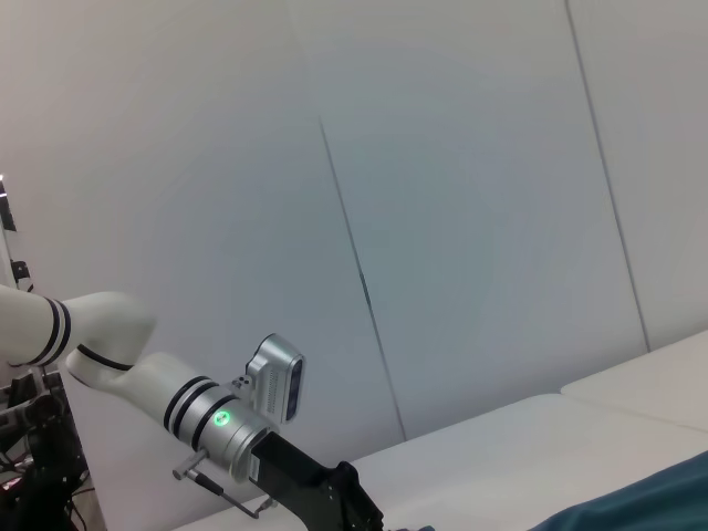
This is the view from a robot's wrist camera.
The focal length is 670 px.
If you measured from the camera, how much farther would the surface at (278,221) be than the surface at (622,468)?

30.0 cm, approximately.

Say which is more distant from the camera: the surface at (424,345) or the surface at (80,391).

The more distant is the surface at (424,345).

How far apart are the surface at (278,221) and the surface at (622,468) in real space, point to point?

Roughly 54.5 cm in a straight line.

